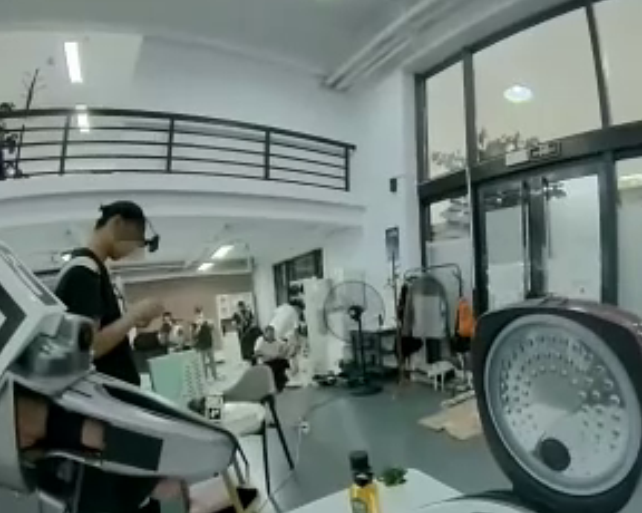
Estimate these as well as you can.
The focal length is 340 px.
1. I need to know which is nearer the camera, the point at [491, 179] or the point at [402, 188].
point at [491, 179]
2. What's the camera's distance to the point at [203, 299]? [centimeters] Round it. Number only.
762
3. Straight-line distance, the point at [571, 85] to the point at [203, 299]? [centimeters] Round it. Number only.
735
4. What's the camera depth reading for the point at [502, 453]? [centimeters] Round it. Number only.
36
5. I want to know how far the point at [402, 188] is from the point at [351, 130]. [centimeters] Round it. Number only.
154
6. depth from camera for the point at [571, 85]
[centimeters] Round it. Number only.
277
